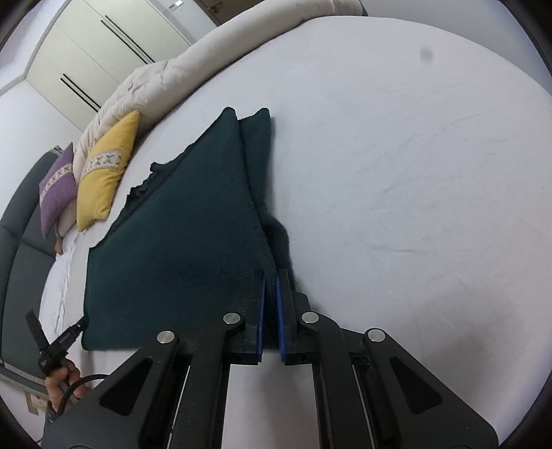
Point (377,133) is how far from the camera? Point (377,133) has a depth from the camera of 0.132 m.
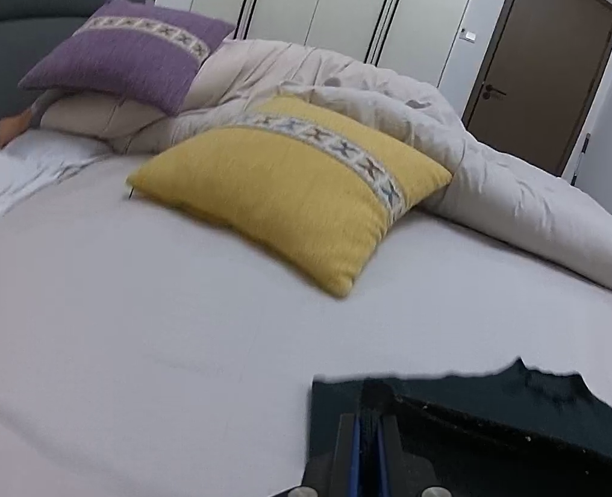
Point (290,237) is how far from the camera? Point (290,237) has a depth from the camera of 0.464 m.
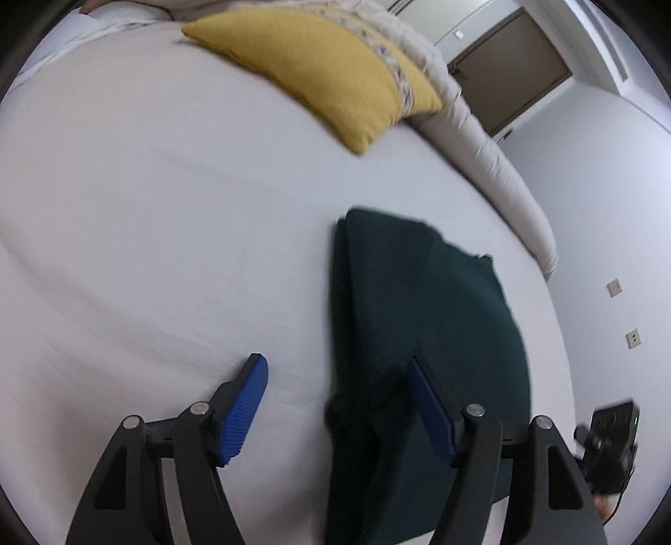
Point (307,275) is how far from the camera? Point (307,275) has a depth from the camera of 0.161 m.
